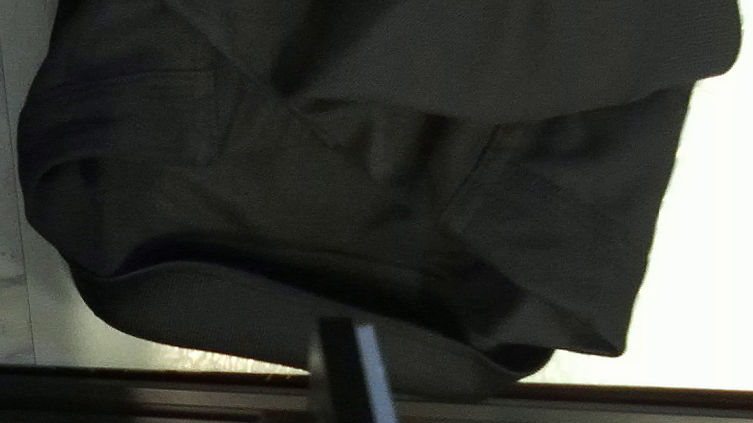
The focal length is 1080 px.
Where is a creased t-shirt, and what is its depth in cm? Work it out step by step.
Pixel: (399, 19)
Endpoints: (28, 100), (687, 100)
Size in the image = 687 - 28 = 659 px
Real size ≈ 21.4 cm
Depth = focal length * real size / size in the image = 1080 * 21.4 / 659 = 35.1 cm
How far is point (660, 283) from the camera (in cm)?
39.1
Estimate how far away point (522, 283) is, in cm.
34.9
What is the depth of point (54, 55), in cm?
34.1
